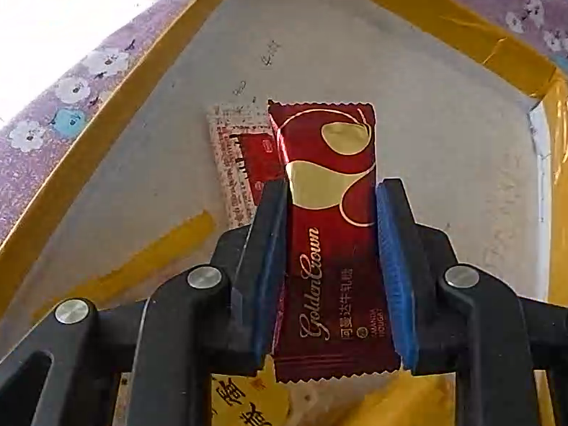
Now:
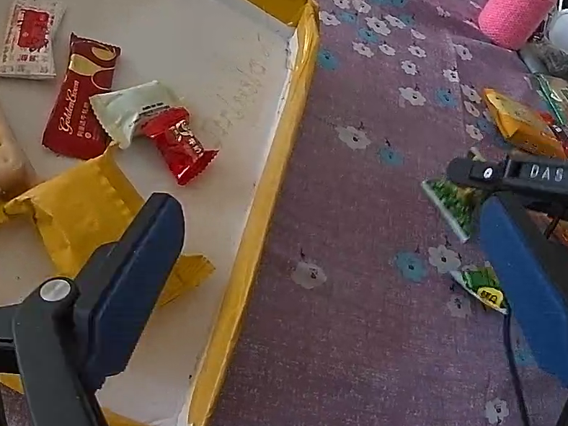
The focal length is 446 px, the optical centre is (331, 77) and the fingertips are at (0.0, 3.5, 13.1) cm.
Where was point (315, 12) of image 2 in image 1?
out of view
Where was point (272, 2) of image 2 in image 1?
[516, 71]
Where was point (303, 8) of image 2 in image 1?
[554, 82]
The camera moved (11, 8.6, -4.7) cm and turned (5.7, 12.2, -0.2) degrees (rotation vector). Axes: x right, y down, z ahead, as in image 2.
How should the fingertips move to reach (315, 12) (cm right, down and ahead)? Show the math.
In image 1: out of view, so can't triangulate
Depth ≈ 33.7 cm
Right of the camera = (x - centre x) * depth / focal length = (315 - 331) * 33.7 / 446 = -1.2 cm
Down from the camera = (y - centre y) * depth / focal length = (12 - 77) * 33.7 / 446 = -4.9 cm
Offset = (right, down, depth) - fingertips = (-1.2, -4.9, 33.7) - (0.0, 3.5, 13.1) = (-1.2, -8.4, 20.6) cm
Between the fingers? no
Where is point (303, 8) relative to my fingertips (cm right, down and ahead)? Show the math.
In image 1: (554, 82)
Lens distortion: too large to triangulate
Depth ≈ 35.1 cm
Right of the camera = (x - centre x) * depth / focal length = (303 - 331) * 35.1 / 446 = -2.2 cm
Down from the camera = (y - centre y) * depth / focal length = (8 - 77) * 35.1 / 446 = -5.4 cm
Offset = (right, down, depth) - fingertips = (-2.2, -5.4, 35.1) - (0.0, 3.5, 13.1) = (-2.2, -8.9, 22.0) cm
Between the fingers? no
